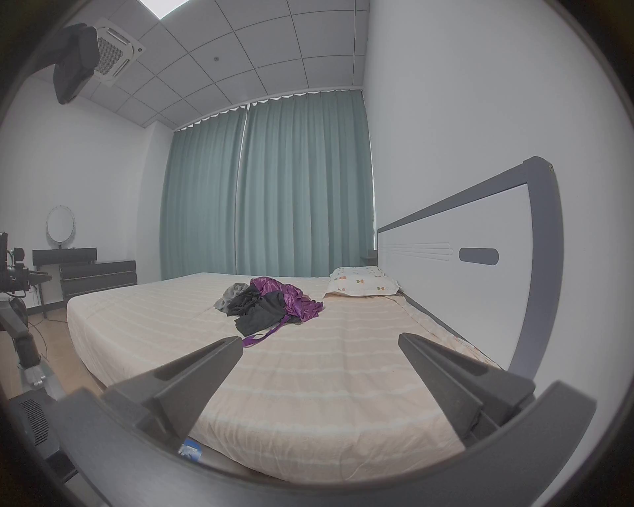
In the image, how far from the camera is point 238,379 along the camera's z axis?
311 mm

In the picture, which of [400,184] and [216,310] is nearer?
[216,310]

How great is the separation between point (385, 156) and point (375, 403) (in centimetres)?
150.4

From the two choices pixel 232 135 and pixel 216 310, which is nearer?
pixel 216 310

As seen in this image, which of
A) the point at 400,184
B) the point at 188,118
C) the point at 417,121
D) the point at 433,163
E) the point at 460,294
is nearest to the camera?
the point at 460,294

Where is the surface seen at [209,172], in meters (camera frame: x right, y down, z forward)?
(-1.566, -1.191, 2.101)

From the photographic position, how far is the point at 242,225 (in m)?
2.059

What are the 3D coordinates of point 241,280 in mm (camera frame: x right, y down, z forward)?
(-684, 238, 1470)

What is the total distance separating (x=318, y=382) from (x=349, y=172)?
2026 millimetres

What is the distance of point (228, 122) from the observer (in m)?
2.038

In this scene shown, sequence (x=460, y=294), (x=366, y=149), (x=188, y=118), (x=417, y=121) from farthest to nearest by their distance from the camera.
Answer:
(x=188, y=118) > (x=366, y=149) > (x=417, y=121) > (x=460, y=294)

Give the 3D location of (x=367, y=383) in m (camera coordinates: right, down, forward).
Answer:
(0.109, 0.279, 0.307)

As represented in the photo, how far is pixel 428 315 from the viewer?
1.955ft

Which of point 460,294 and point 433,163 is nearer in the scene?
point 460,294

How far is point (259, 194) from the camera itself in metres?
2.014

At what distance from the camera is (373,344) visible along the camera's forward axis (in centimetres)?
46.6

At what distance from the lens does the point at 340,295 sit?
98.9 centimetres

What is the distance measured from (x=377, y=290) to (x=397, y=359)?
0.577 m

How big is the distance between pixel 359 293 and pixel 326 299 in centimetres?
19.1

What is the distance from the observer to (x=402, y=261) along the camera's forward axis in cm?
91.7

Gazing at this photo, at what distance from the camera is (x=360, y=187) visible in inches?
73.99

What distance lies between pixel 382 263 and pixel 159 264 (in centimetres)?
333.8

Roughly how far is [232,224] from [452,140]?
227.7 cm
